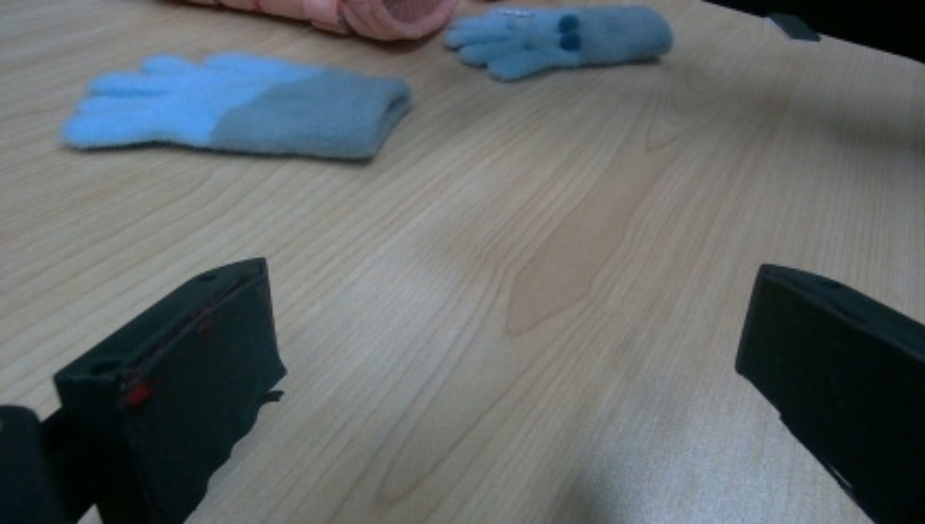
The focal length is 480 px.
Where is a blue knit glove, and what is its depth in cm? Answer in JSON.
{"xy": [234, 103], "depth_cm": 19.7}
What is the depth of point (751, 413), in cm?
13.4
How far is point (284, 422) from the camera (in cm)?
12.1
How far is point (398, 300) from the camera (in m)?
0.150
